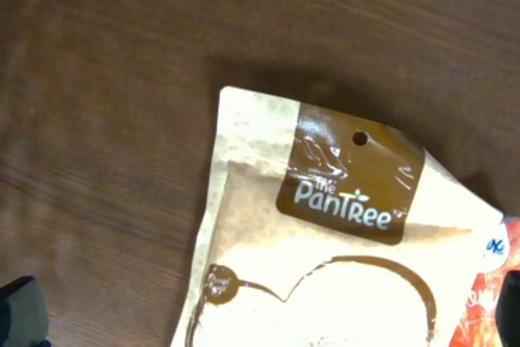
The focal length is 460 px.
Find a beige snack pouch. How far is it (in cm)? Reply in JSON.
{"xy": [344, 233], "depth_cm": 24.5}
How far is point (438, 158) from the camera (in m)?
0.270
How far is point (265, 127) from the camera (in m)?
0.256
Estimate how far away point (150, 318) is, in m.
0.271
